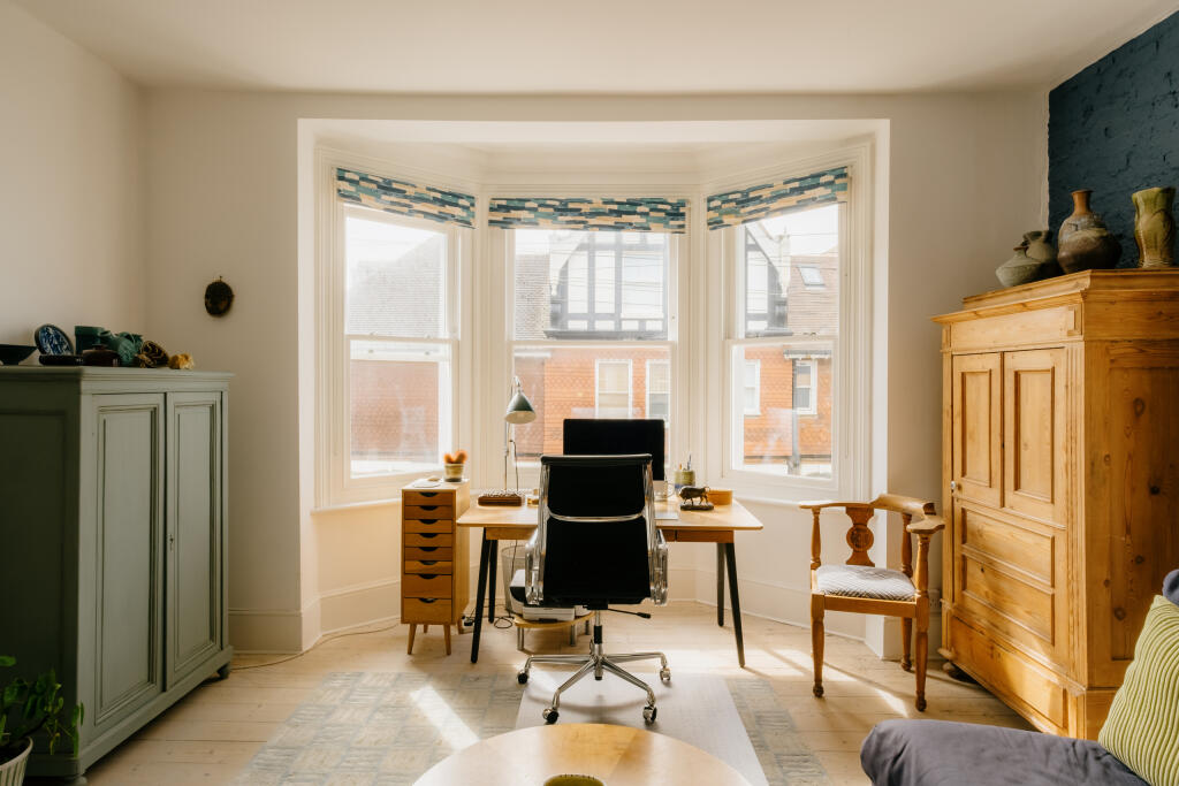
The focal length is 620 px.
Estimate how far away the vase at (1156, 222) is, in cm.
237.0
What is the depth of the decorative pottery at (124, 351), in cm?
234.8
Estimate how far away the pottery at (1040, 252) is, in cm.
260.6
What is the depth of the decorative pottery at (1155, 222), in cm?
237.0
